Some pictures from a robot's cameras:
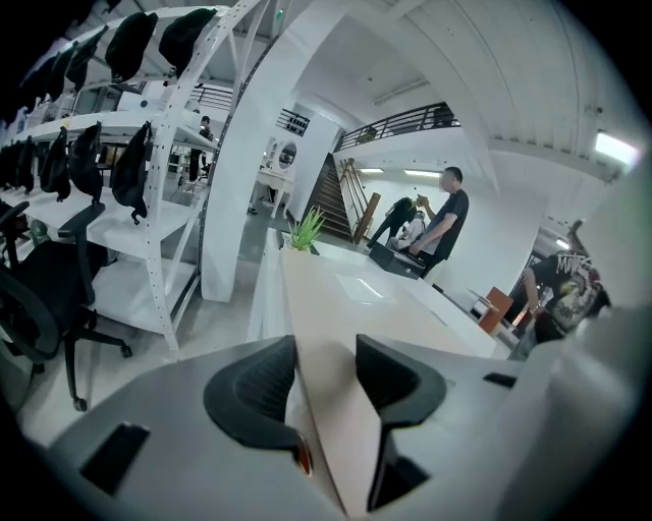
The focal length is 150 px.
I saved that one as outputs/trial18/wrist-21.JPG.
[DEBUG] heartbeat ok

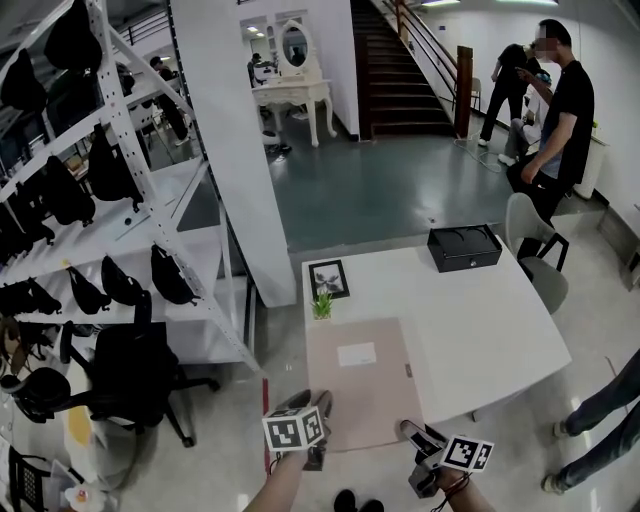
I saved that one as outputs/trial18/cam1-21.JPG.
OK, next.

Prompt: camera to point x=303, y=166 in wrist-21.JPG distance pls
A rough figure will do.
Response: ~2875 mm

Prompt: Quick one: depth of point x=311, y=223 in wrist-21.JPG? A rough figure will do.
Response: ~304 mm

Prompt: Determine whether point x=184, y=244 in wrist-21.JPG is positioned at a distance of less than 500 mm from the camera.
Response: No

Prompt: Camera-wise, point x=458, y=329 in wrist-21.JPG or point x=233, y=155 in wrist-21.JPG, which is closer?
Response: Point x=458, y=329 in wrist-21.JPG

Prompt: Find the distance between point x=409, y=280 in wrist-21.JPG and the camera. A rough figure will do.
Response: ~620 mm

